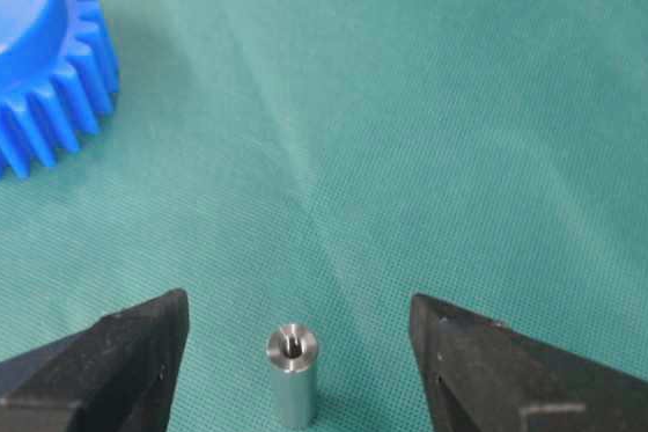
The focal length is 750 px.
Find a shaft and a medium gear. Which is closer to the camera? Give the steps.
Shaft: at (294, 375), depth ≈ 17.2 cm
Medium gear: at (7, 81), depth ≈ 22.5 cm
Comparison: 17.2 < 22.5
Closer: shaft
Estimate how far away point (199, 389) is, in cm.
21.6
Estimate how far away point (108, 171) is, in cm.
25.0
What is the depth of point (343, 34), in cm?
27.8
